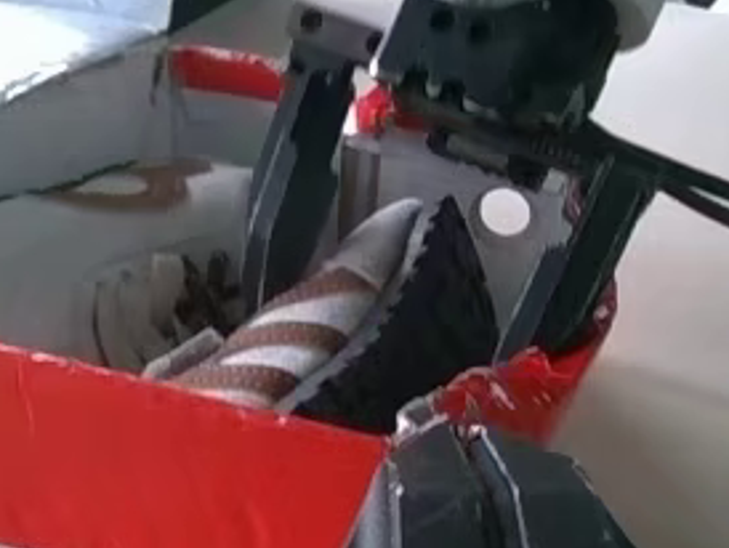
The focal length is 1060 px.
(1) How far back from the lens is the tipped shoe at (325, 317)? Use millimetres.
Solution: 248 millimetres
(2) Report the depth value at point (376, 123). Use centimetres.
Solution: 31.1 centimetres
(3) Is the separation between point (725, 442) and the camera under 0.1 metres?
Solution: no
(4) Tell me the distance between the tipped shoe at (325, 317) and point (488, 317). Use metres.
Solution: 0.054 metres
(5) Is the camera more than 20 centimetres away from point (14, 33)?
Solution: yes
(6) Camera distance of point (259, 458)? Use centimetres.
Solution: 17.6 centimetres
